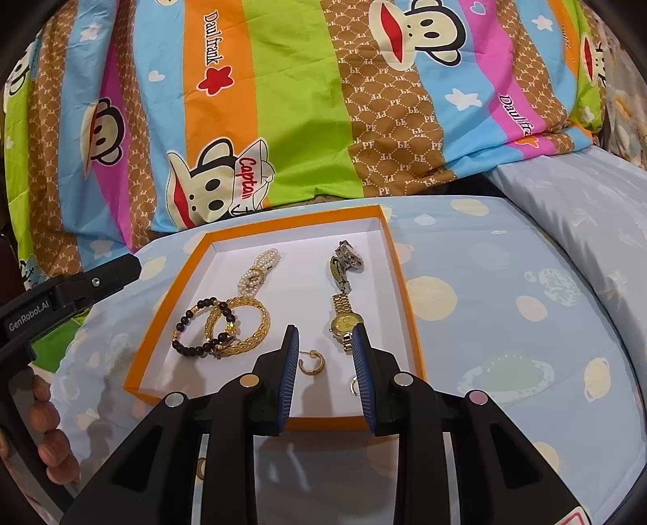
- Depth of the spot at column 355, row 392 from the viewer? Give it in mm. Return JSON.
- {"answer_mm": 143}
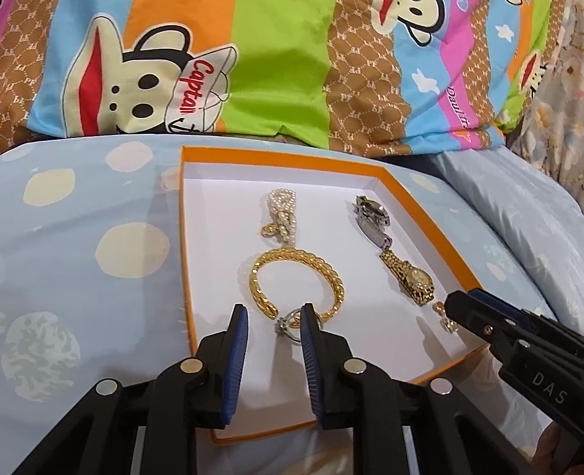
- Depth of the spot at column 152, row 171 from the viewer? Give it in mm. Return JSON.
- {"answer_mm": 221}
